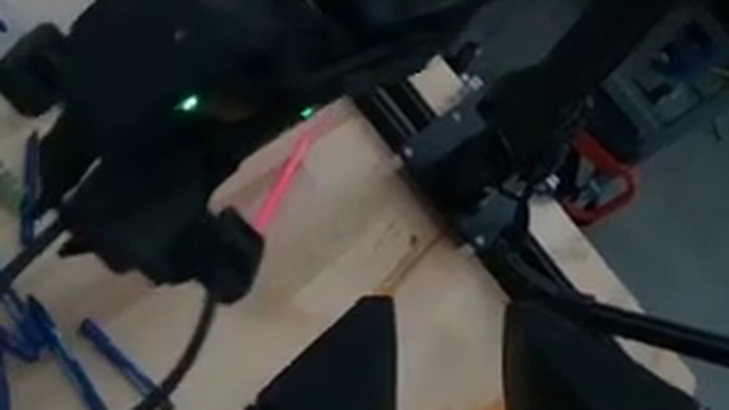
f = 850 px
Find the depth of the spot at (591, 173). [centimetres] The spot at (591, 173) lies at roughly 256.9 cm from the camera.
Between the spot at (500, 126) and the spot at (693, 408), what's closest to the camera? From the camera's viewpoint, the closer of the spot at (500, 126) and the spot at (693, 408) is the spot at (693, 408).
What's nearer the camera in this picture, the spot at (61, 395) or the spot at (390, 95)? Of the spot at (61, 395) and the spot at (390, 95), the camera is closer to the spot at (61, 395).
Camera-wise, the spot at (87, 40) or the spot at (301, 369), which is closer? Comparing how far the spot at (87, 40) and the spot at (301, 369) are from the camera, the nearer is the spot at (301, 369).
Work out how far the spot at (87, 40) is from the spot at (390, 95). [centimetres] The real-world distance between the spot at (87, 40) and the spot at (390, 95) is approximately 53.1 cm.
